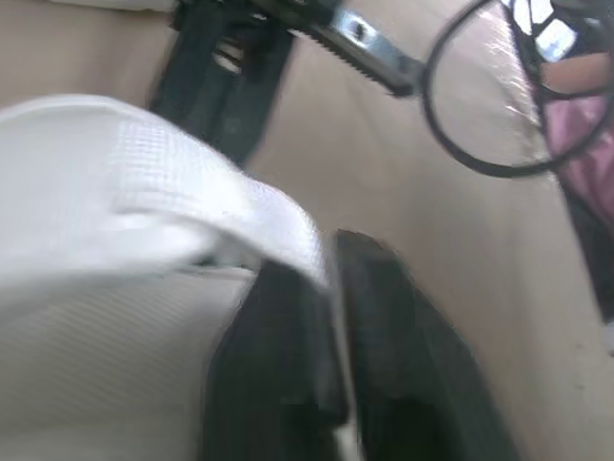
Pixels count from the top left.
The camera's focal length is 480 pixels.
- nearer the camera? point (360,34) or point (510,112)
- Point (360,34).
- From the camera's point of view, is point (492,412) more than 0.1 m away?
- Nope.
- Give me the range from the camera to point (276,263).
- 0.075 m.
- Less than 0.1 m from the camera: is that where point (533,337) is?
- Nope.
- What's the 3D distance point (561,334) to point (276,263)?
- 0.195 m.
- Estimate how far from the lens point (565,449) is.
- 0.186 m.
